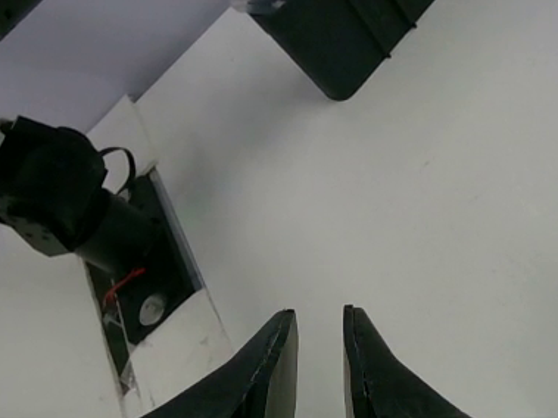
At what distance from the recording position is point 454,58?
0.432 meters

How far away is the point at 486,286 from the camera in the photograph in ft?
1.035

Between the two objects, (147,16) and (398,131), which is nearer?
(398,131)

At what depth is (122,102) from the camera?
0.768 meters

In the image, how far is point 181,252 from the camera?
1.696ft

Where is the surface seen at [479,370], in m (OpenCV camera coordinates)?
(0.105, 0.085, 0.292)

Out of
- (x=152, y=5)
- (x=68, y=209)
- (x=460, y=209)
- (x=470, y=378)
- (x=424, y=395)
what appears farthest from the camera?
(x=152, y=5)

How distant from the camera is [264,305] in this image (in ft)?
1.375

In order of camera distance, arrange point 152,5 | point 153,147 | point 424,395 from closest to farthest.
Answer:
1. point 424,395
2. point 153,147
3. point 152,5

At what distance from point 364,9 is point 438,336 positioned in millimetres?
263

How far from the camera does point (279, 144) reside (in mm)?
512

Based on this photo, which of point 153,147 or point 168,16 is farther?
point 168,16

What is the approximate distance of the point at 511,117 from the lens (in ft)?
1.208

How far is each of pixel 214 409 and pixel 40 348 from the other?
0.561 m

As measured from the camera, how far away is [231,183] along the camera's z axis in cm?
52.7

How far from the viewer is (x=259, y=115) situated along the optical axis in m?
0.557

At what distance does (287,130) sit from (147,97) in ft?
0.927

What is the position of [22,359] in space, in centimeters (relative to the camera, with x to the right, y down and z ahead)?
(-25.3, 15.0, 59.4)

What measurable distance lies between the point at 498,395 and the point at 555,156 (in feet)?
0.479

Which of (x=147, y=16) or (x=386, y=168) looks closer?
(x=386, y=168)

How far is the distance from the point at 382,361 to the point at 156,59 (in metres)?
0.716

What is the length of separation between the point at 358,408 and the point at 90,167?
424 millimetres

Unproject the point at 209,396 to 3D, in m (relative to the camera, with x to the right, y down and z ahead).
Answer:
(-0.010, 0.029, 0.089)
